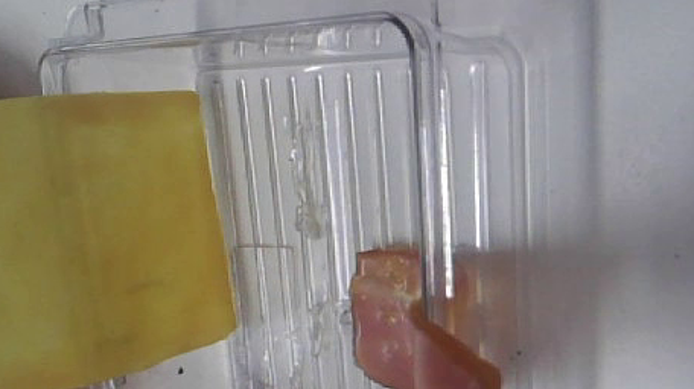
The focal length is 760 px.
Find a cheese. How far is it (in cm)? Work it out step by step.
Pixel: (84, 224)
Edge pixels: (61, 96), (111, 376)
Apparent size = sqrt((111 - 61)^2 + (376 - 96)^2) = 284 px
Physical size ≈ 8.5 cm
Distance = focal length * physical size / apparent size = 760 * 8.5 / 284 = 22.7 cm
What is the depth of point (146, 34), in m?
0.266
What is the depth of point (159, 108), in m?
0.245
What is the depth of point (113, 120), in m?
0.232
